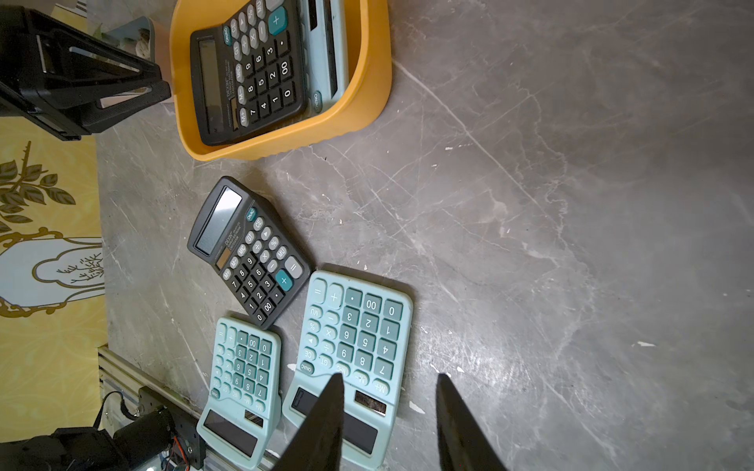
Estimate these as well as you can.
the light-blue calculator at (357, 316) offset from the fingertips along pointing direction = 13.8 centimetres.
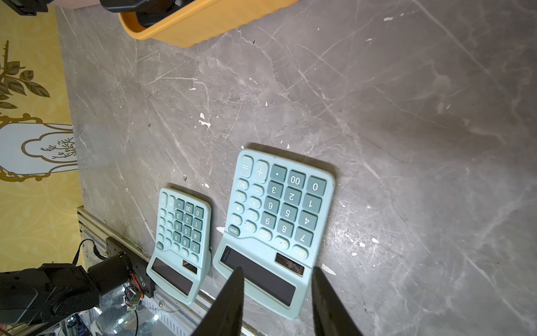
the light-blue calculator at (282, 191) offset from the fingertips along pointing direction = 11.2 centimetres.
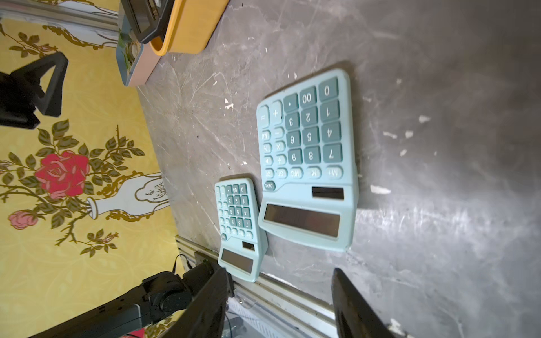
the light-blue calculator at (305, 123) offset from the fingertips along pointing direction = 12.3 centimetres.
